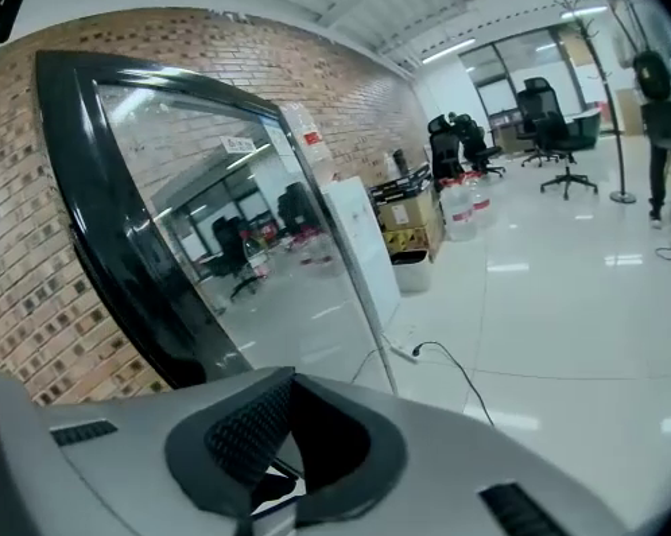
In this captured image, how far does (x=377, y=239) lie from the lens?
3.787 ft

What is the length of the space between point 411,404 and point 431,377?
92.2 centimetres

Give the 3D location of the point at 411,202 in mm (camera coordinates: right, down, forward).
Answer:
(568, -472, 1452)

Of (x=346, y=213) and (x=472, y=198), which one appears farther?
(x=472, y=198)

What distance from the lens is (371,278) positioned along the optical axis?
1.08m

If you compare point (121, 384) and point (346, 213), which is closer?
point (121, 384)

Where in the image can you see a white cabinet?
(355, 247)

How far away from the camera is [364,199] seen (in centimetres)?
107.4

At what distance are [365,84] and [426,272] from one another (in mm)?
2384

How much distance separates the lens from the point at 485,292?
1.09 meters

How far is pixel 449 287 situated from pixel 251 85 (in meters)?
1.75

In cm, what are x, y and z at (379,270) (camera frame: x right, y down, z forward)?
(24.5, 1.1, 114.7)

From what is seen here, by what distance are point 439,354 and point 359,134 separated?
183.9 centimetres

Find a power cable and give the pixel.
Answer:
(460,366)

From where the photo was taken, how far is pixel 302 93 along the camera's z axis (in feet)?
3.95

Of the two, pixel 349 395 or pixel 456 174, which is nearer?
pixel 349 395

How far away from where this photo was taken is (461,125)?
110.87 inches

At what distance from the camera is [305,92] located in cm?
122.6

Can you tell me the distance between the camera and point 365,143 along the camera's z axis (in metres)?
1.77
